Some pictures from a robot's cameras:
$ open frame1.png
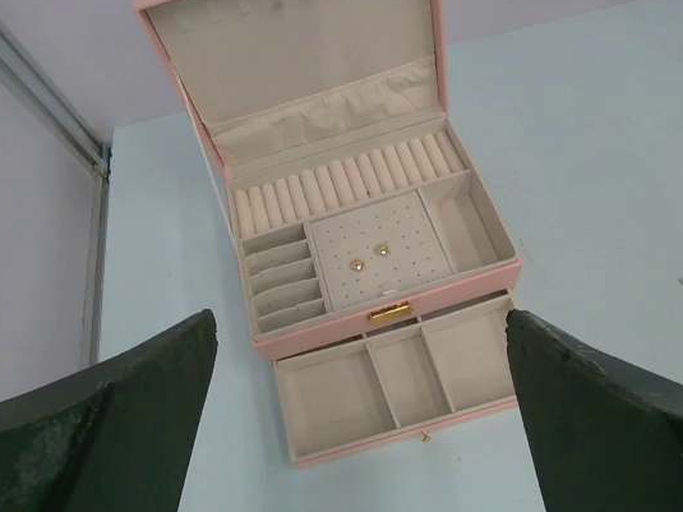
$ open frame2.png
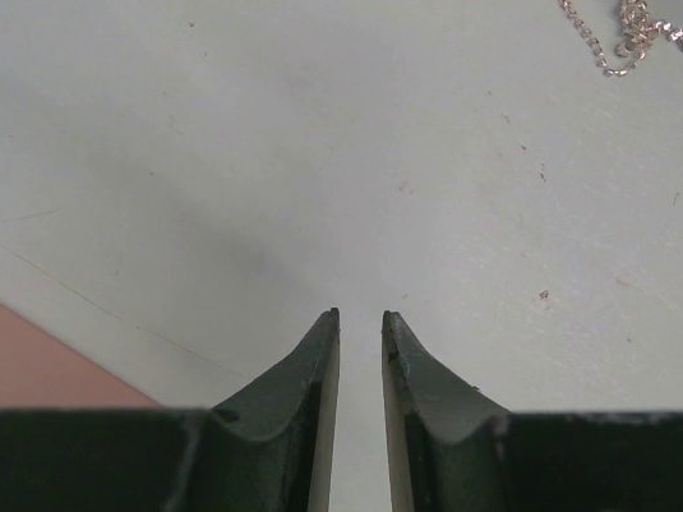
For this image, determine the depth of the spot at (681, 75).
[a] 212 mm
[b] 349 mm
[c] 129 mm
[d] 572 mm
a
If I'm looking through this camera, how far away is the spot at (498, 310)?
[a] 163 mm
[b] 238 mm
b
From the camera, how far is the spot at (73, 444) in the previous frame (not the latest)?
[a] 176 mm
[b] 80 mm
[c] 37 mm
b
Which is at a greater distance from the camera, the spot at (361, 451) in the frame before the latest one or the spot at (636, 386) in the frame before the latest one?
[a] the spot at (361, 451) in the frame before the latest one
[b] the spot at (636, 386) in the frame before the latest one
a
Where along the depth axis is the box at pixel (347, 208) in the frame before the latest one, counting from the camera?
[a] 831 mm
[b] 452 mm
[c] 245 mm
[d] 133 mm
b
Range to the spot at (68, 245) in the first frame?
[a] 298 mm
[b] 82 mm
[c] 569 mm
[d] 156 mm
c
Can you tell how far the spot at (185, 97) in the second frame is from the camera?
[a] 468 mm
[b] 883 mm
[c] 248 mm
c
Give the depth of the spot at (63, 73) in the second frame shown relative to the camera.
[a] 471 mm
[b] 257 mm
b
